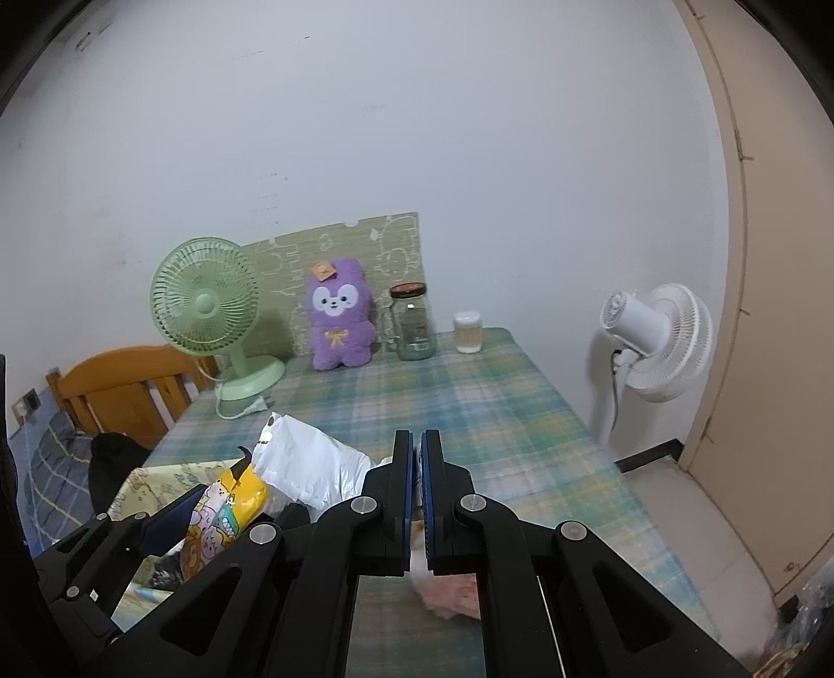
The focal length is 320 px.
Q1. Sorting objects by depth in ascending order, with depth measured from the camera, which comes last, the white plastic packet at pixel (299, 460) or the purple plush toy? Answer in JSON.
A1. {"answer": "the purple plush toy"}

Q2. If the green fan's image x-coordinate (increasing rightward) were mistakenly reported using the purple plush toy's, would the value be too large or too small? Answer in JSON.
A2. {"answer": "too large"}

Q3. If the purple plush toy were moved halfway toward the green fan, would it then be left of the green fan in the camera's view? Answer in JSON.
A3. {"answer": "no"}

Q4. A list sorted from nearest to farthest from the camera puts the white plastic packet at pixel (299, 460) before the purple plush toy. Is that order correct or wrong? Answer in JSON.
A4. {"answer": "correct"}

